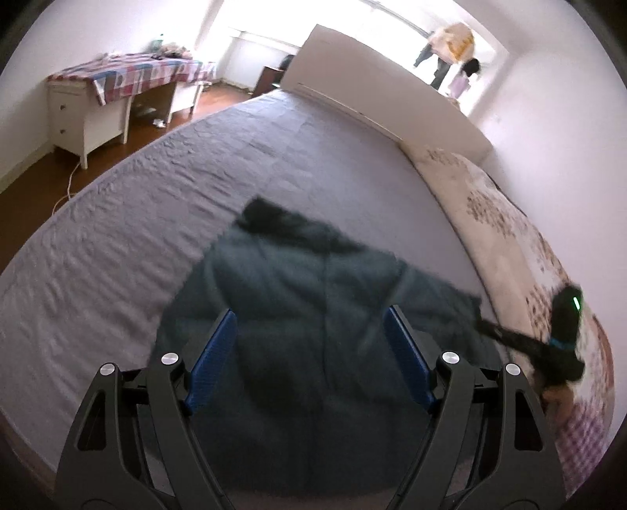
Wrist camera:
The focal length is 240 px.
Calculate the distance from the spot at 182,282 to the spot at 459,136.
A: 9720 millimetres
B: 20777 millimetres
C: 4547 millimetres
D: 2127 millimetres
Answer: D
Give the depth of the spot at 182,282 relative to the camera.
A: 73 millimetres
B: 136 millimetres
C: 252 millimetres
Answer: C
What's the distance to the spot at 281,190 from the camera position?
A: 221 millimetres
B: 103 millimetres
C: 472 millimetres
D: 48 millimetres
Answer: C
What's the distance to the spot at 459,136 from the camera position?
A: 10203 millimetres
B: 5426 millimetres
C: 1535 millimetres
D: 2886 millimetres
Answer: C
